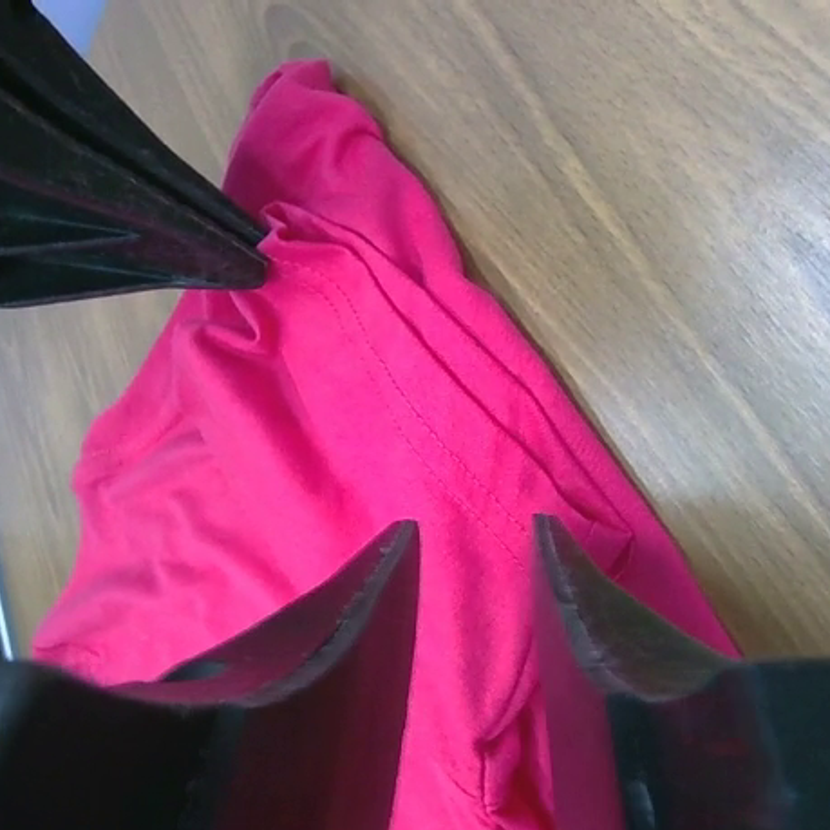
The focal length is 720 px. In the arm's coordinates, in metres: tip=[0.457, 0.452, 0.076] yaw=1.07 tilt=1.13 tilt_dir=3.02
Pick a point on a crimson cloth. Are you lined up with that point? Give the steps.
Crimson cloth: pixel (333, 416)
Where the gripper would land, going straight down: (571, 529)
Offset right in the image ≈ -0.070 m
Offset up in the image ≈ 0.034 m
Image right, in the arm's axes = (cos(yaw), sin(yaw)) = (cos(1.07), sin(1.07)) = (0.480, 0.877)
Image up, in the arm's axes = (-sin(yaw), cos(yaw)) = (-0.877, 0.480)
Move = offset right × image right + offset up × image up = -0.070 × (0.480, 0.877) + 0.034 × (-0.877, 0.480) = (-0.063, -0.045) m
New position = tip + move = (0.457, 0.452) + (-0.063, -0.045) = (0.394, 0.407) m
Distance to move = √((-0.063)² + (-0.045)²) = 0.077 m
Lined up (within 0.02 m)? 0.077 ≥ 0.02, so no
